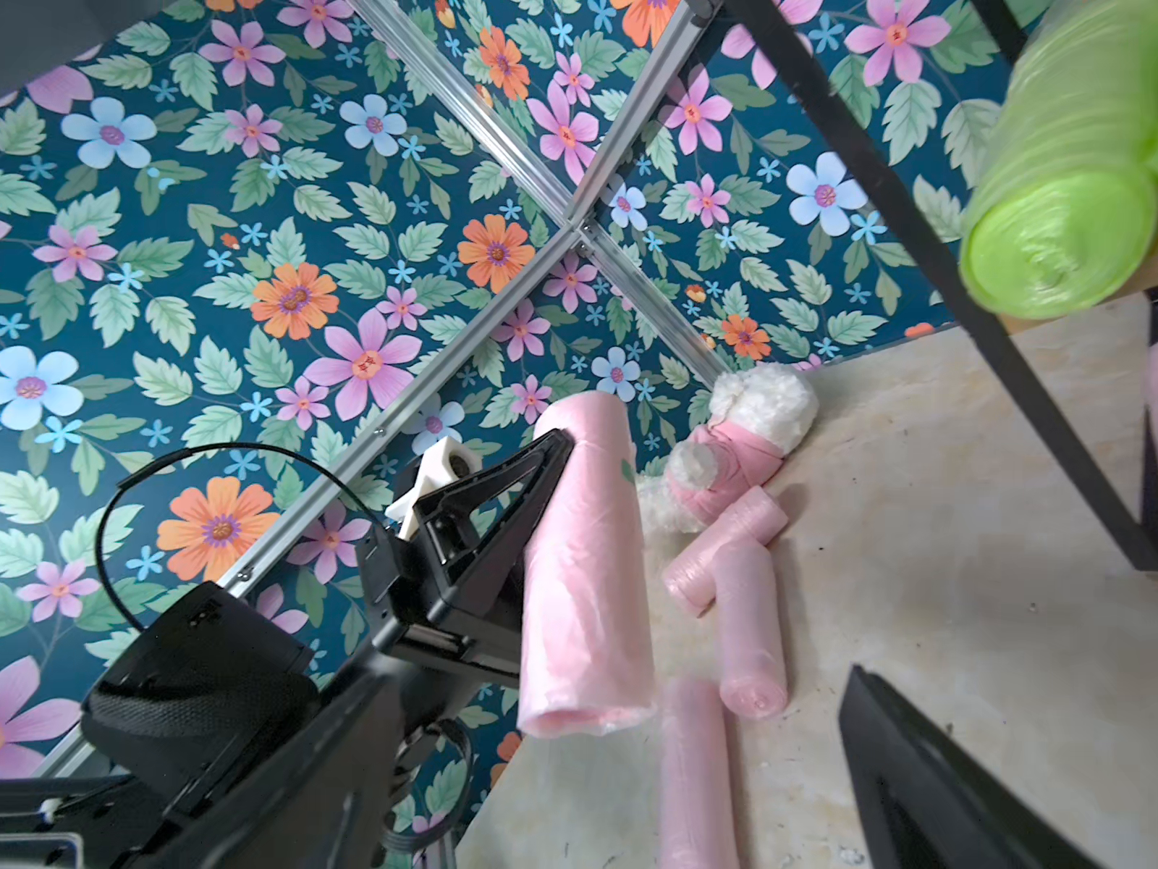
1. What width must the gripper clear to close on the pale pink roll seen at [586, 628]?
roughly 4.5 centimeters
